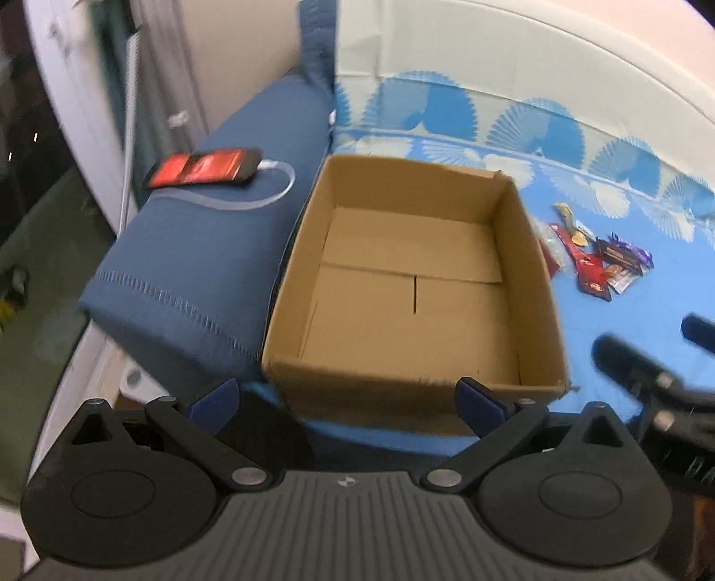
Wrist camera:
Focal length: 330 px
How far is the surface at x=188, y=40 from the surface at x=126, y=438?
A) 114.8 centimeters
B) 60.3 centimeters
A
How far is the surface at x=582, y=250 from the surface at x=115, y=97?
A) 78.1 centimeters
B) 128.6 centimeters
B
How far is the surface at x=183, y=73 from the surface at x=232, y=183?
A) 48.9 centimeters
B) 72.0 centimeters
B
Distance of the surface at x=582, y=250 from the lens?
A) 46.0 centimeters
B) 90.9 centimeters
A
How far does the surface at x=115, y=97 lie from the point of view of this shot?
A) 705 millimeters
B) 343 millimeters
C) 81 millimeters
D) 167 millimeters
A
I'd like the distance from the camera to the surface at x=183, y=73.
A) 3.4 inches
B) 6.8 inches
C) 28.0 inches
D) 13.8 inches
C
